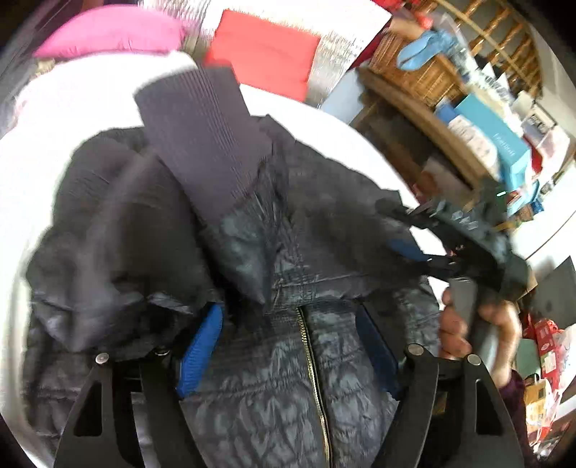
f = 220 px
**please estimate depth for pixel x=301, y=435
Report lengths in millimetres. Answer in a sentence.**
The z-distance from the camera to pixel x=301, y=435 is 136 millimetres.

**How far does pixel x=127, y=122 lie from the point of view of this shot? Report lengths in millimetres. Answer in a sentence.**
The estimated depth of pixel x=127, y=122 from the camera is 251 millimetres.

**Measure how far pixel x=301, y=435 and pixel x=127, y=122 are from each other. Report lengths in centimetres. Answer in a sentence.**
Measured point to point, pixel x=301, y=435 and pixel x=127, y=122 are 47.1 centimetres apart.

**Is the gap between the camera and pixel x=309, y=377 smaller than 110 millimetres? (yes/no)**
No

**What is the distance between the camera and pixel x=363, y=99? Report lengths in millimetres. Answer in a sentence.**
Pixel x=363, y=99 has a depth from the camera of 895 millimetres.

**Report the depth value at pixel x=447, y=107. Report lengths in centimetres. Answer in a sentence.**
In camera coordinates, pixel x=447, y=107 has a depth of 45.7 centimetres.

